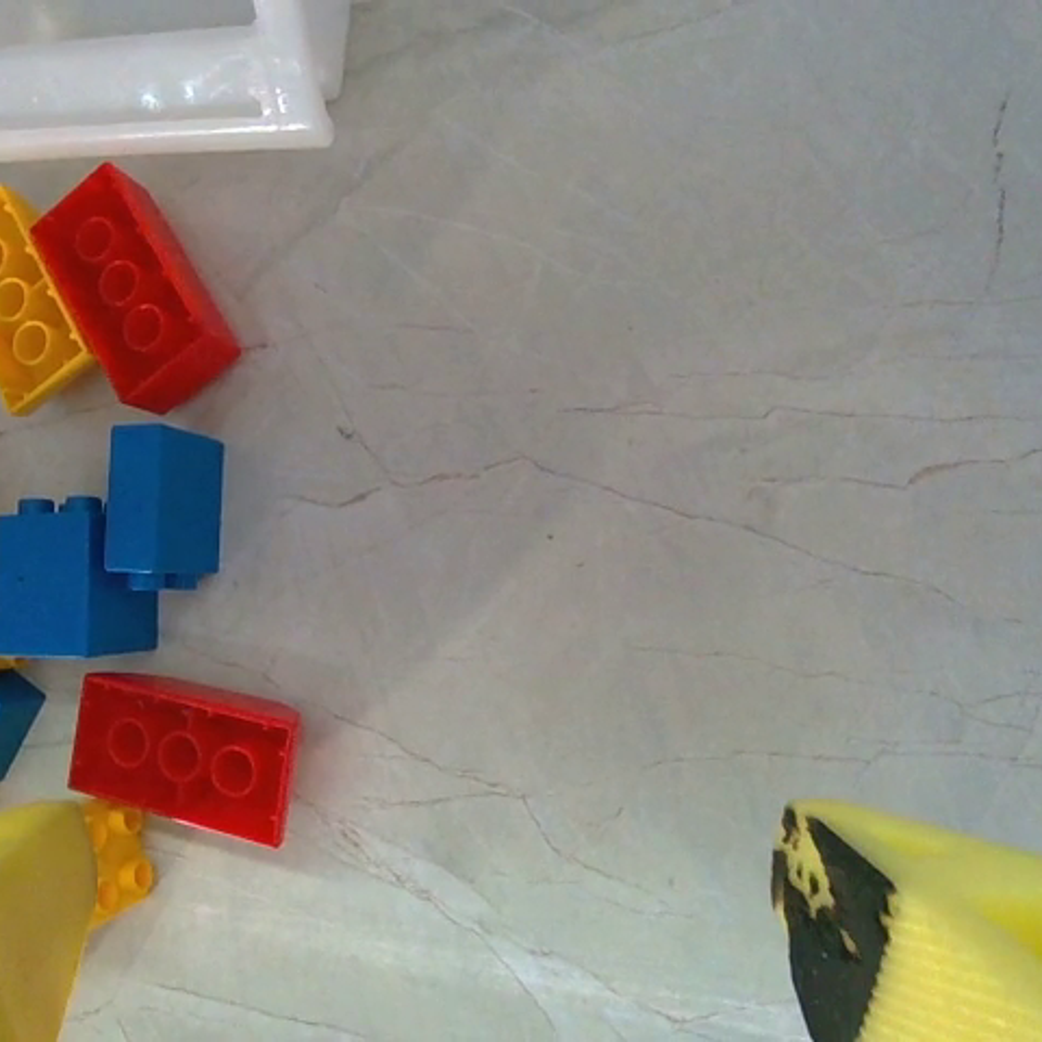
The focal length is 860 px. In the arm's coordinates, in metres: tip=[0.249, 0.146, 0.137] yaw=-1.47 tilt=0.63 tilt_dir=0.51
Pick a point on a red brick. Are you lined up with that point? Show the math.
Red brick: pixel (185, 756)
Spot straight below the gripper: (569, 716)
Error right in the image ≈ -0.098 m
Error up in the image ≈ -0.011 m
Image right, in the arm's axes = (cos(yaw), sin(yaw)) = (cos(-1.47), sin(-1.47)) = (0.101, -0.995)
Image up, in the arm's axes = (-sin(yaw), cos(yaw)) = (0.995, 0.101)
Move = error right × image right + error up × image up = -0.098 × (0.101, -0.995) + (-0.011) × (0.995, 0.101) = (-0.021, 0.096) m
Target = tip + move = (0.249, 0.146) + (-0.021, 0.096) = (0.228, 0.242) m
Distance to move = √((-0.021)² + 0.096²) = 0.098 m
Lined up (within 0.02 m)? 0.098 ≥ 0.02, so no
